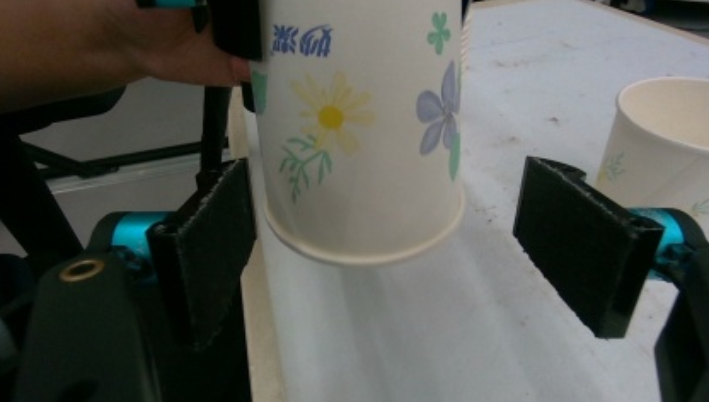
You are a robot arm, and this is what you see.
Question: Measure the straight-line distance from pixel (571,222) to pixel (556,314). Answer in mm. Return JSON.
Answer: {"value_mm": 125}

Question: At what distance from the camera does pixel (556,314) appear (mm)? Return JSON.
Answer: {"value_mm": 188}

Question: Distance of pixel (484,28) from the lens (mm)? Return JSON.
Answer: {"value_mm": 489}

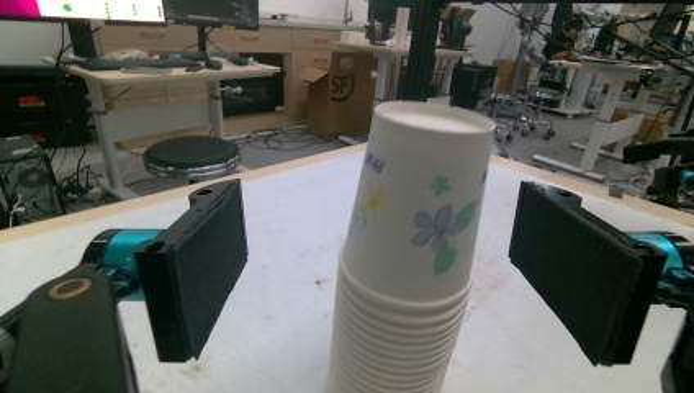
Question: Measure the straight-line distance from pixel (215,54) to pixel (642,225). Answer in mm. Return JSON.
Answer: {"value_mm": 1825}

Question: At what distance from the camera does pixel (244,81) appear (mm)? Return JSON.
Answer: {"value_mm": 2712}

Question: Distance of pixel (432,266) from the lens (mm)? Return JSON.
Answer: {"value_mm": 158}

